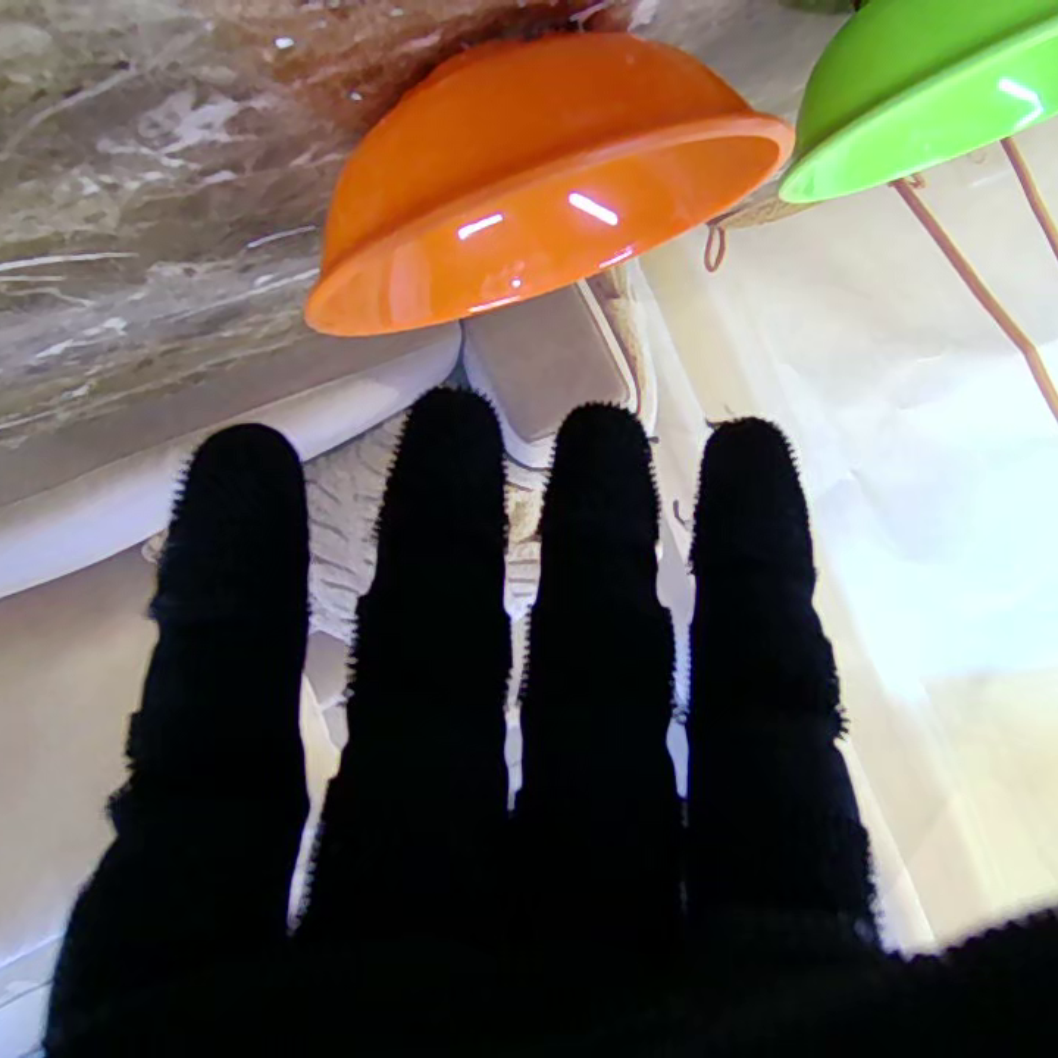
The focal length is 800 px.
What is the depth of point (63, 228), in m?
0.228
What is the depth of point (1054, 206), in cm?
67.9
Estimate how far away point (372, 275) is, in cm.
23.3
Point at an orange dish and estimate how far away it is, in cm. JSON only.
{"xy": [513, 190], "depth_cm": 17.4}
